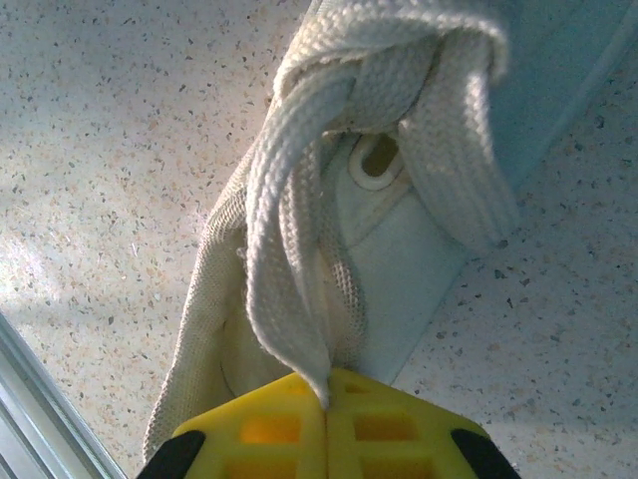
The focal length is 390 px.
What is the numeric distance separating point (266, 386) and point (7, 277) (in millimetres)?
246

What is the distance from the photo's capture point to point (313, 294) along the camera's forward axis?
83mm

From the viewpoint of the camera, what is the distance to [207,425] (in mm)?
65

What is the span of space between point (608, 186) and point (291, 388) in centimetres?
13.6

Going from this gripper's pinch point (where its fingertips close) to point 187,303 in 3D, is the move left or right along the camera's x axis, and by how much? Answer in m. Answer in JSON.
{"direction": "left", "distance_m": 0.040}

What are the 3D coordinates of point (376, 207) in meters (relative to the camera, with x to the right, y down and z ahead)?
(0.012, -0.008, 0.086)

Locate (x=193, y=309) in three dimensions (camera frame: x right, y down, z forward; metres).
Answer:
(-0.037, 0.019, 0.113)

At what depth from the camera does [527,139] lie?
0.104 m

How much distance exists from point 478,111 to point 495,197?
21 mm

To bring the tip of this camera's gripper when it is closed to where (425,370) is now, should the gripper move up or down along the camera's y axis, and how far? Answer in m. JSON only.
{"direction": "down", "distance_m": 0.020}

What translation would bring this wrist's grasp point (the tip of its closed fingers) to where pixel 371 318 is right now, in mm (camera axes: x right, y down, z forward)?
(10, -17, -2)

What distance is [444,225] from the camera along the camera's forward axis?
0.295 ft

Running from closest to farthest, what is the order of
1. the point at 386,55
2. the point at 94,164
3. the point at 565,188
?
the point at 386,55 → the point at 565,188 → the point at 94,164

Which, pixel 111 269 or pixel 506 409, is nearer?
pixel 506 409

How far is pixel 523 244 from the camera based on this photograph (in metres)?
0.151

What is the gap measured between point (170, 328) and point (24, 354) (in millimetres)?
119

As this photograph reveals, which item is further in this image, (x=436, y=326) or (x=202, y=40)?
(x=202, y=40)

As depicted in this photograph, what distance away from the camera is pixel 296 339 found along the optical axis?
0.076 meters

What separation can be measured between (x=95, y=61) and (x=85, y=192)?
0.070 m

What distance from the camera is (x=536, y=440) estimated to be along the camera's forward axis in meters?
0.156

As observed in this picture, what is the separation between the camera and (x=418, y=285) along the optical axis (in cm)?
9.7

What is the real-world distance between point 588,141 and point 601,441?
114 mm

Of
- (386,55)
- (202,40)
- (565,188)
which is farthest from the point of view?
(202,40)

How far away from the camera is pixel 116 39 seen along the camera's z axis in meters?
0.200

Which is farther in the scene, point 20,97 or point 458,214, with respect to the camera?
point 20,97

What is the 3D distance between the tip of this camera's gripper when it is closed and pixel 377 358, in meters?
0.016

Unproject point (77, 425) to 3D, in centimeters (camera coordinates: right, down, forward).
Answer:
(-14.8, 11.1, 23.6)
